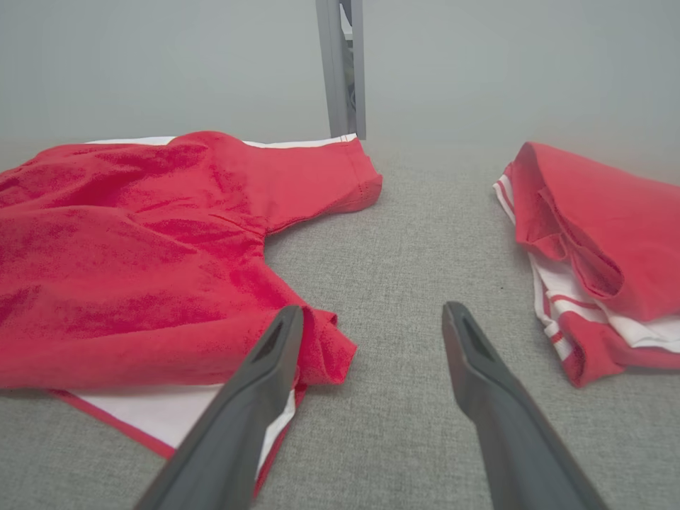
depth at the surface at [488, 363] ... 8 cm
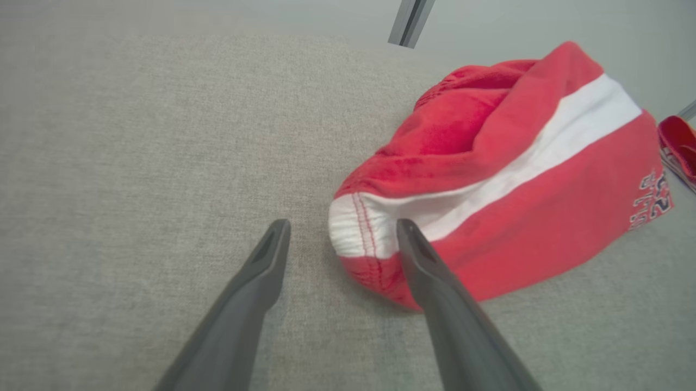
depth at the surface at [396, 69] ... 27 cm
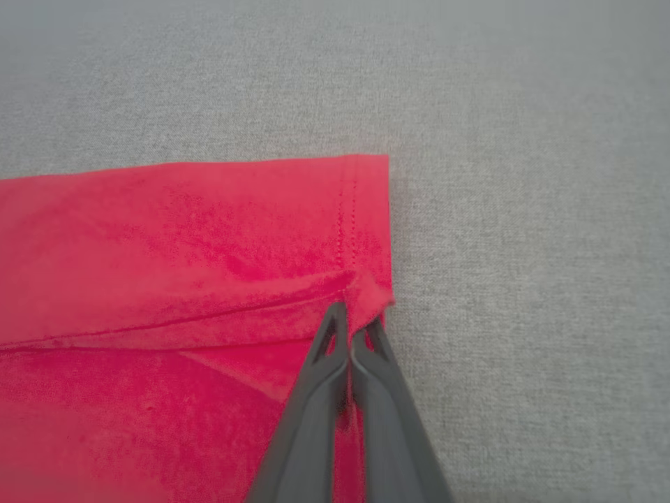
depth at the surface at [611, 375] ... 11 cm
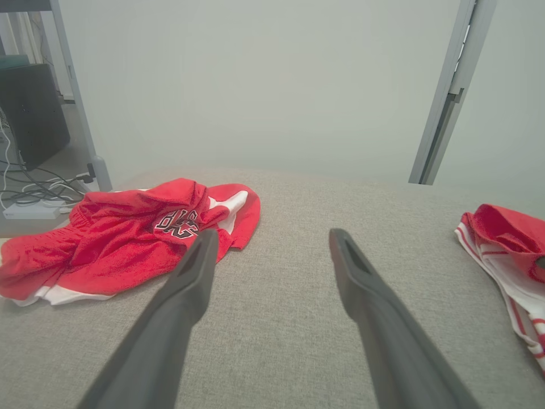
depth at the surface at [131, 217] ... 26 cm
